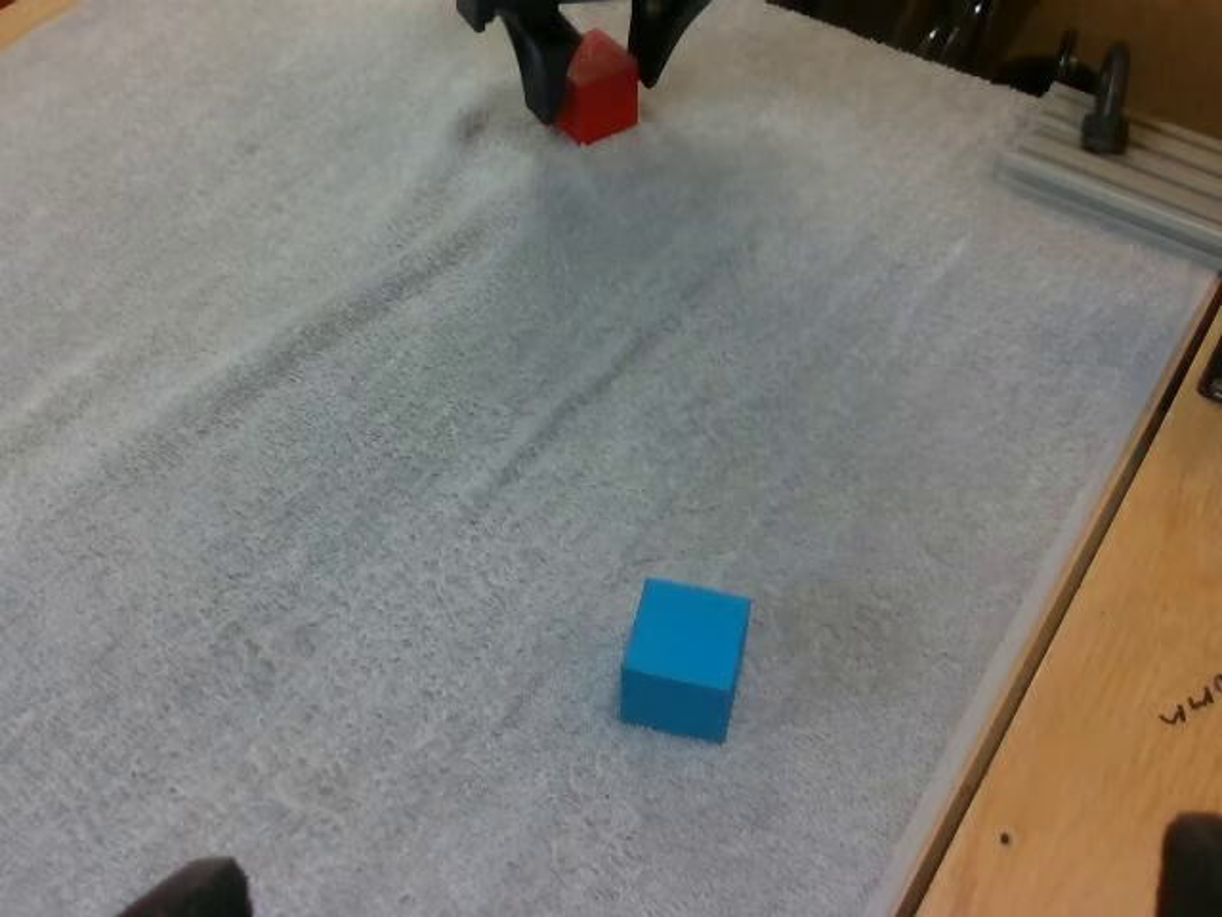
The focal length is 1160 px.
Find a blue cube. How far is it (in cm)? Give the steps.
Location: (690, 631)
Edges: (668, 730), (698, 586)
Size in the image = √((698 − 668)² + (730 − 586)²) = 147 px
Real size ≈ 4.0 cm
Depth = focal length × real size / size in the image = 1160 × 4.0 / 147 = 31.6 cm
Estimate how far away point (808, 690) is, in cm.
33.4
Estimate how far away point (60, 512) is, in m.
0.346
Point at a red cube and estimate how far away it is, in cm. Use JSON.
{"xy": [600, 100], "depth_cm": 48.1}
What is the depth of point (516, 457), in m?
0.378
